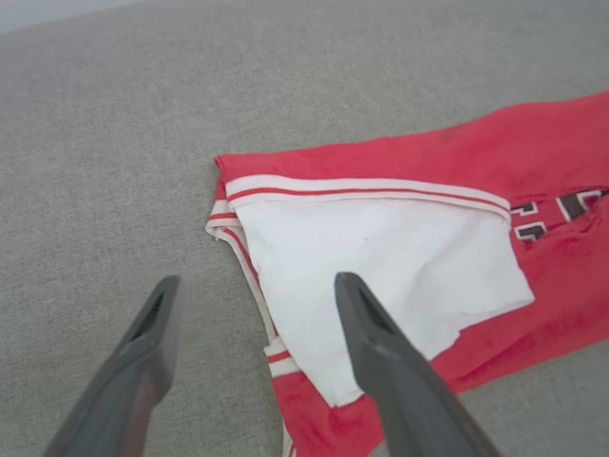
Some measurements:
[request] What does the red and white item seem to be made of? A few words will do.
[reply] Soft, thin fabric
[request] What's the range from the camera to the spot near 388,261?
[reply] Maybe 22.5 cm.
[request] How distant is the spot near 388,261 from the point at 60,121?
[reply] Around 25.6 cm, point to point.
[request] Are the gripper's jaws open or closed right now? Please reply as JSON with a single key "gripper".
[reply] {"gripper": "open"}
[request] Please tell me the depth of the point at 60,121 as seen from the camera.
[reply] It's roughly 26.6 cm from the lens.
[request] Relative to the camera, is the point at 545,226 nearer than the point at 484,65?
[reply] Yes.
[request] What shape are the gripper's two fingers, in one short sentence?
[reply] They are long and narrow, slanting inward toward their blunt tips.
